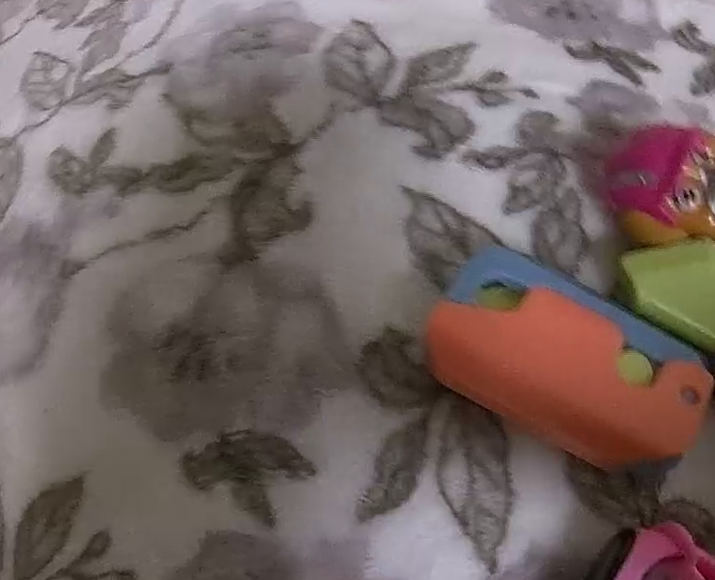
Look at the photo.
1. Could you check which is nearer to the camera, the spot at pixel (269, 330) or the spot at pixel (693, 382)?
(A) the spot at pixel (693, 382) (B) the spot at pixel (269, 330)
A
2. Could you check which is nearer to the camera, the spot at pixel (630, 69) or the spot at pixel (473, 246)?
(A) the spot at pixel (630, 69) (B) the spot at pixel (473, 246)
B
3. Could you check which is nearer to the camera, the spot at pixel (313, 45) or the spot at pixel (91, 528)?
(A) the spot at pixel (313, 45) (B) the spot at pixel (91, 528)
B
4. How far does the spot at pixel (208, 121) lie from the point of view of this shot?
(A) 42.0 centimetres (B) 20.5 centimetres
B
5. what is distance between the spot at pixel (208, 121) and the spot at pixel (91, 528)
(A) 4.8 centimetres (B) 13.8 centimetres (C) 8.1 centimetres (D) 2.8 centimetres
B
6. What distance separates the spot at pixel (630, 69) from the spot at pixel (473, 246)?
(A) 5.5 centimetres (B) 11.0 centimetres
B
